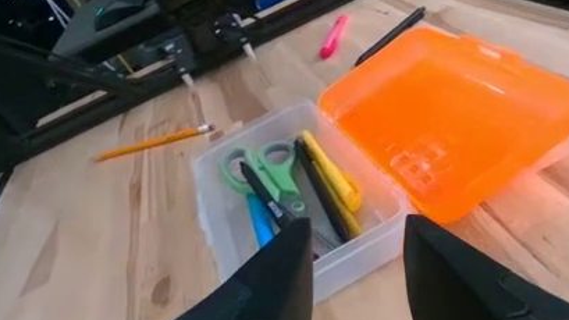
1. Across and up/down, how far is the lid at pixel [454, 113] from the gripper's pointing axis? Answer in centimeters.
11.0 centimeters to the right / 4.7 centimeters down.
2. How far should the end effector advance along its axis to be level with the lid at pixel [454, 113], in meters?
0.280 meters.
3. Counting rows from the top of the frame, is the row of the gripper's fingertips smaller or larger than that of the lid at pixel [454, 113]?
Larger.
